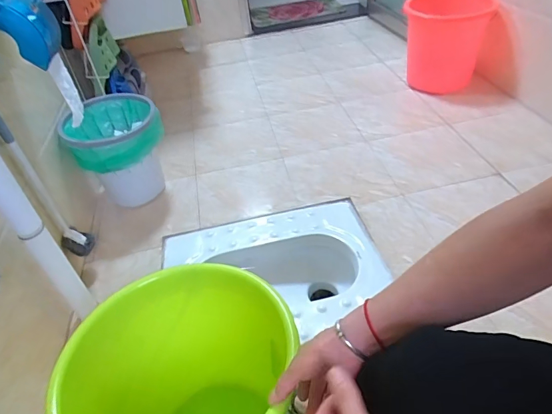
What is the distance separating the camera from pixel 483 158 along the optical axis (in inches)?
48.45

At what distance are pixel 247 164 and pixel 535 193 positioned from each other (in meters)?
1.101

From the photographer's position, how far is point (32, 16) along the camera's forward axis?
81.8cm

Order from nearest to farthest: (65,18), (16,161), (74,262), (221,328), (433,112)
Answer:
1. (221,328)
2. (16,161)
3. (74,262)
4. (65,18)
5. (433,112)

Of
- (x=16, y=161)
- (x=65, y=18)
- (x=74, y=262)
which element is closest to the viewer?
(x=16, y=161)

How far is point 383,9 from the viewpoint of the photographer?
2.225 metres

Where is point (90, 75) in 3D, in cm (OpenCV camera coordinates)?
(-58.7, -41.6, 126.8)

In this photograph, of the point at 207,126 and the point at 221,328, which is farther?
the point at 207,126

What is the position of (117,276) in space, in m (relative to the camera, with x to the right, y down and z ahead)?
(-0.410, 0.180, 1.037)

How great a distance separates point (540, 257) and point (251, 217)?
894 millimetres

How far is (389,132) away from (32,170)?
108.4 cm

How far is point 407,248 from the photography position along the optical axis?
1034 millimetres

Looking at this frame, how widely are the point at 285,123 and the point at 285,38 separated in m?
0.825

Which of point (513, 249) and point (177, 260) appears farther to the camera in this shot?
point (177, 260)

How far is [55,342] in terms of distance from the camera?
2.943 ft

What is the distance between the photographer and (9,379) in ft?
2.259

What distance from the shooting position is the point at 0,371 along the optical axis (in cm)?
67.4

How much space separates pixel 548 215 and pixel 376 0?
2216 millimetres

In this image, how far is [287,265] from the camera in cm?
113.2

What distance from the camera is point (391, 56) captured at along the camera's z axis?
5.983 ft

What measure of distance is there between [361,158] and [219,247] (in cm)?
55.0

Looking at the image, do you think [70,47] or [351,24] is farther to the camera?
[351,24]

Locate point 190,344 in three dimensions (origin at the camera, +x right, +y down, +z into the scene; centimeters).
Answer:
(-14.2, 22.9, 66.7)
